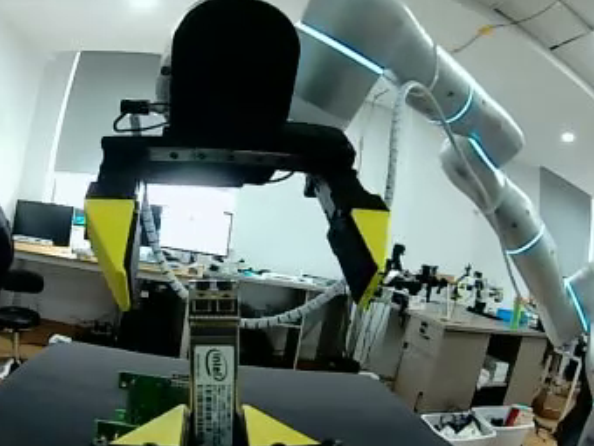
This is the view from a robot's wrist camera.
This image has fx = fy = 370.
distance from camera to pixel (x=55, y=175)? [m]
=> Pixel (x=55, y=175) sits about 2.724 metres away.
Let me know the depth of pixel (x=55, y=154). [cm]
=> Its depth is about 272.0 centimetres.
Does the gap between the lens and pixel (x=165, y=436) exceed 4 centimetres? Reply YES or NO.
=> YES
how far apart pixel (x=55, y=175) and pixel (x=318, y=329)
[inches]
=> My estimate is 104.7 inches.
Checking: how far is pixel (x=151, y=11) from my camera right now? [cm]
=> About 225.9 centimetres.
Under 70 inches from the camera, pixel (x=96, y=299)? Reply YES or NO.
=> NO
